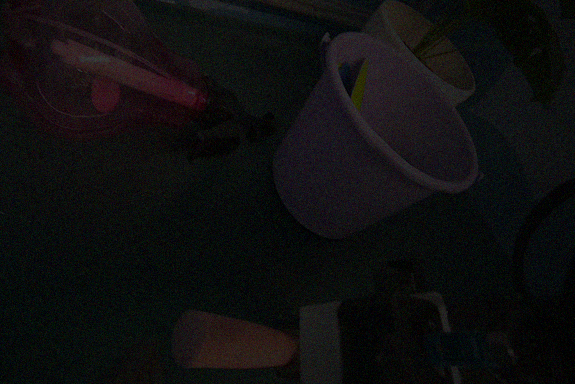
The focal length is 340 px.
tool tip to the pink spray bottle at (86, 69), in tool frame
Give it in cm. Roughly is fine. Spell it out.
Left: fifteen centimetres, then up: two centimetres, then forward: twenty-one centimetres
